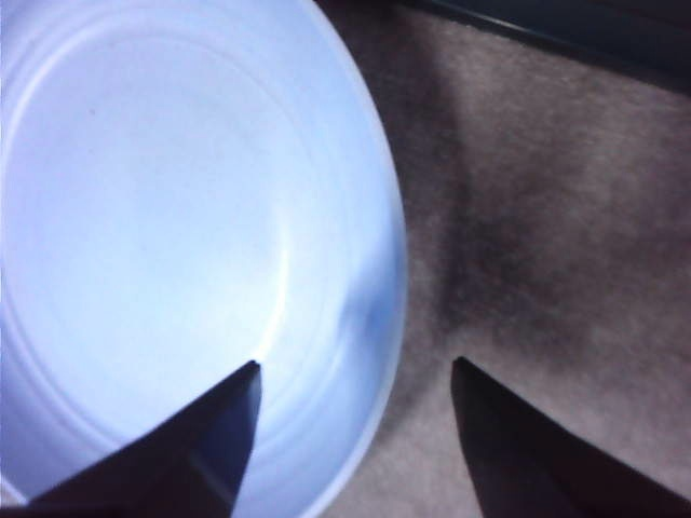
* **plate pixel:** 162,216
